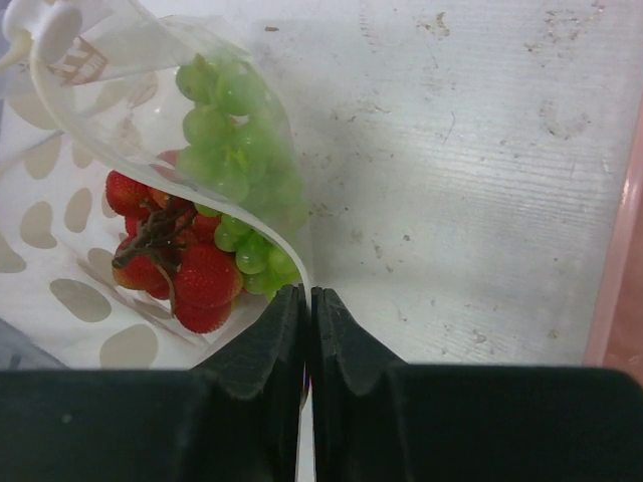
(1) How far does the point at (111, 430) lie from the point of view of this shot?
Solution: Estimated at 30 mm.
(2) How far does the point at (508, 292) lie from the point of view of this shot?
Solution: Estimated at 238 mm.
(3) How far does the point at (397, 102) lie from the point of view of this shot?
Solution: Estimated at 270 mm.
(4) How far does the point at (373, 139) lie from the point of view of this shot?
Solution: Estimated at 278 mm.
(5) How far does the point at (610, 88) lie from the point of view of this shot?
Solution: Estimated at 215 mm.
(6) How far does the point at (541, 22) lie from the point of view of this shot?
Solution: Estimated at 230 mm.
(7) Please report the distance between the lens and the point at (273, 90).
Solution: Somewhere near 317 mm.
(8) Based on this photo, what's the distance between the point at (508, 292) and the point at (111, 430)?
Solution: It's about 239 mm.
